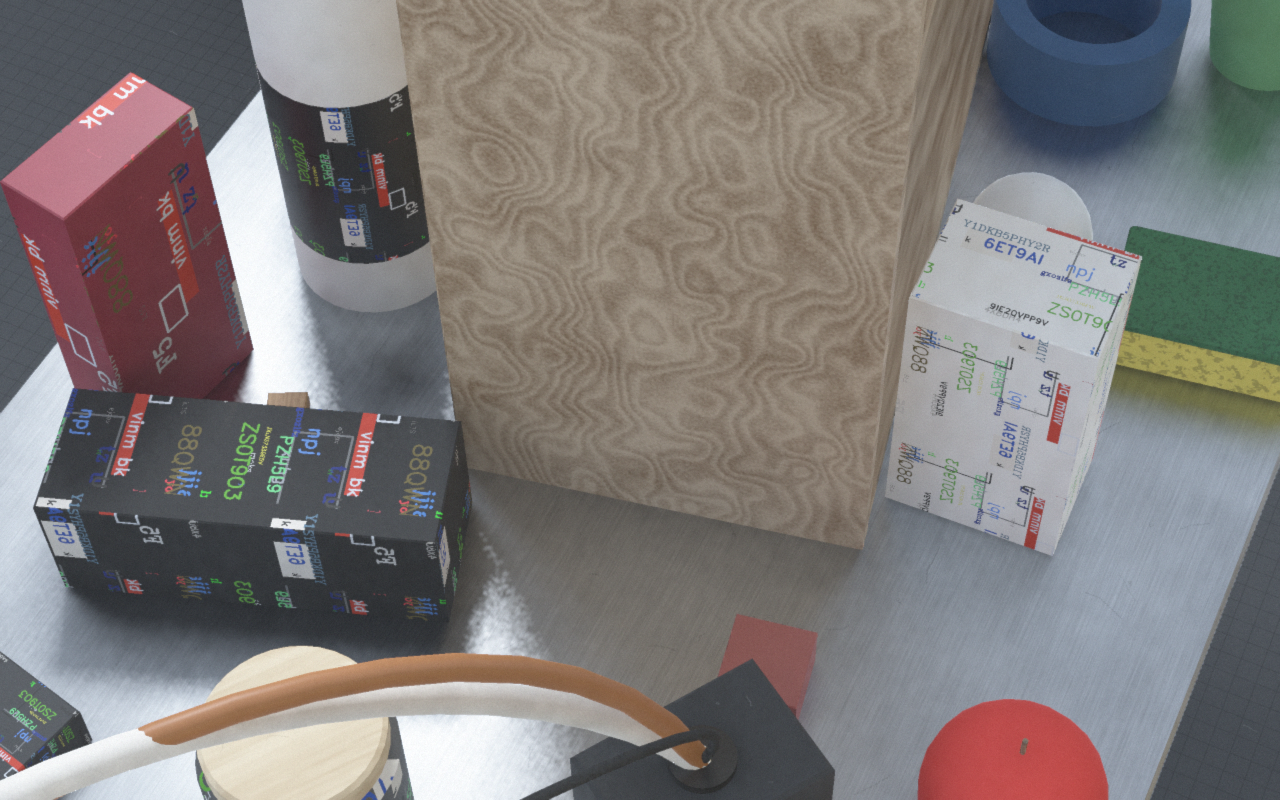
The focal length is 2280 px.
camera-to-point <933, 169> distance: 124.7 centimeters
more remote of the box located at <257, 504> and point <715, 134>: The box located at <257, 504>
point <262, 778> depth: 91.4 centimeters
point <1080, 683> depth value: 106.8 centimeters
